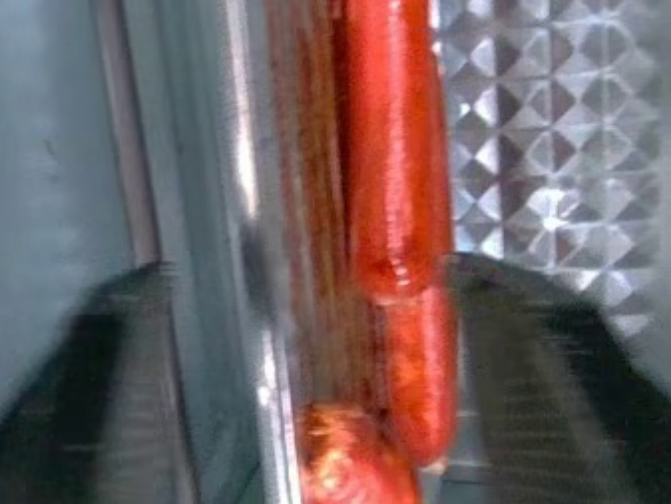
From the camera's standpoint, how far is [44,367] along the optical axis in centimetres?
7.5

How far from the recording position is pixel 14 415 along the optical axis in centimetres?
7.1

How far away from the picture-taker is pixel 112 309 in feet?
0.284

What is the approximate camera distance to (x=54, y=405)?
7.1cm

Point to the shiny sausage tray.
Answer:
(261,140)

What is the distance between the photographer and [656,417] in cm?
7.2

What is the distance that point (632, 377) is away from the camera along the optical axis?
0.248ft
